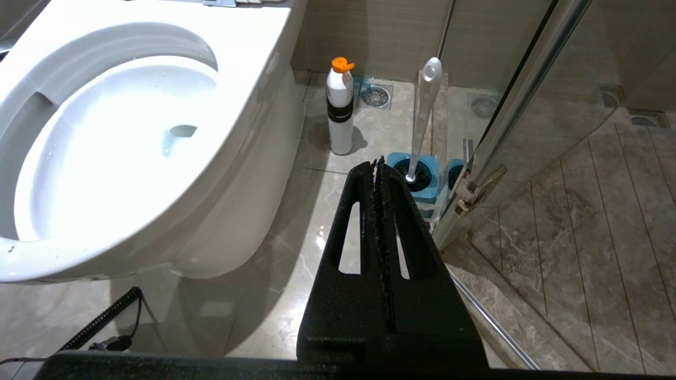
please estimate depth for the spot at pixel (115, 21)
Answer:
0.539 m
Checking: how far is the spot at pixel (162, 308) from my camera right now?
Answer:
0.724 m
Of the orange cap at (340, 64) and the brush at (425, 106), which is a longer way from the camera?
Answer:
the orange cap
